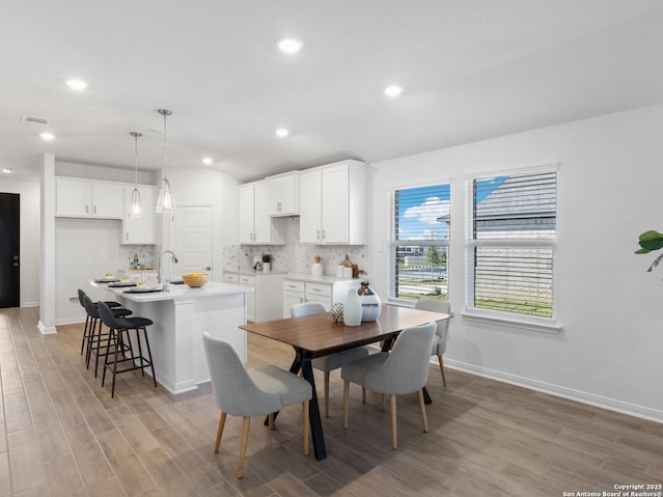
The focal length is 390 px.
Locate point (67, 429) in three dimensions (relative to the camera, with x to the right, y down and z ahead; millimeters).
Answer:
(-1947, 1334, 2888)

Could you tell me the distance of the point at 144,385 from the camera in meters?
3.76

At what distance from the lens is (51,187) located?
18.9ft

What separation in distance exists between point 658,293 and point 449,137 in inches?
89.1

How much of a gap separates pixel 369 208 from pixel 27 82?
3.70 meters

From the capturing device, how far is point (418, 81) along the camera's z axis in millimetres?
3126

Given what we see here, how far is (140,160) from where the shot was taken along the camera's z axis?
607 centimetres

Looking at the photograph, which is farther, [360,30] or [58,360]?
[58,360]

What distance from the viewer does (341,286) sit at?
5.06 metres

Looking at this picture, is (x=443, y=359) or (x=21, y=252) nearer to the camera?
(x=443, y=359)

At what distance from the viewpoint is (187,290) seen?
394 cm

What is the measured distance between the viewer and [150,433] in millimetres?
2832

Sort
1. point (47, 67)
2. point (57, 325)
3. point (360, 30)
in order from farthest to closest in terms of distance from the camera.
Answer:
point (57, 325), point (47, 67), point (360, 30)

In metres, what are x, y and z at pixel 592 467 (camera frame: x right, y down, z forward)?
(1.62, 1.36, 2.42)

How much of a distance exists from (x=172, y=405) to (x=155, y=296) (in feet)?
3.14

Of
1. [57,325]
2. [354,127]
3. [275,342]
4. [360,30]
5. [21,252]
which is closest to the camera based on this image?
[360,30]

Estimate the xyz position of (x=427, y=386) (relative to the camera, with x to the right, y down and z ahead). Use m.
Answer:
(0.92, 1.32, 3.75)

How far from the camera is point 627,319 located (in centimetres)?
317

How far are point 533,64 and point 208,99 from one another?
2685mm

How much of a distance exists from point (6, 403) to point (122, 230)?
3.77 m

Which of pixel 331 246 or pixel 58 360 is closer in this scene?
pixel 58 360

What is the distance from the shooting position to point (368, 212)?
523 cm

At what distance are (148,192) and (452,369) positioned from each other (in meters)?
5.62
